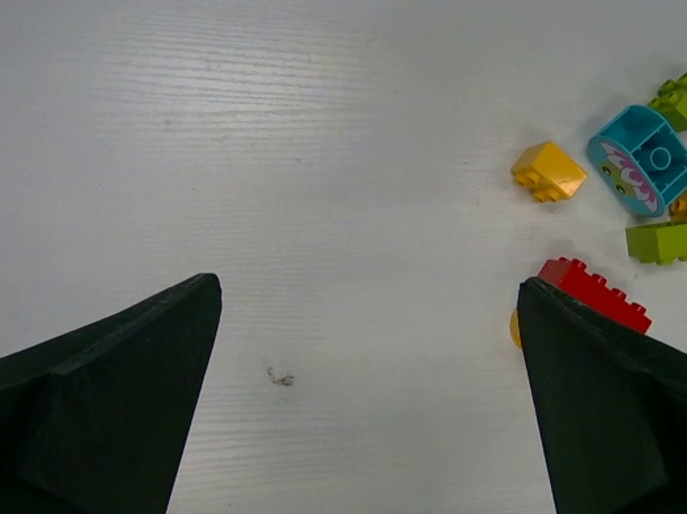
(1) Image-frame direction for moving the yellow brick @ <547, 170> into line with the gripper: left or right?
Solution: Left.
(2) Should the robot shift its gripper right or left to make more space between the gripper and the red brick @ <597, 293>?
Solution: Left.
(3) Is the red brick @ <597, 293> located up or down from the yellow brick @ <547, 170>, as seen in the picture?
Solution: Down.
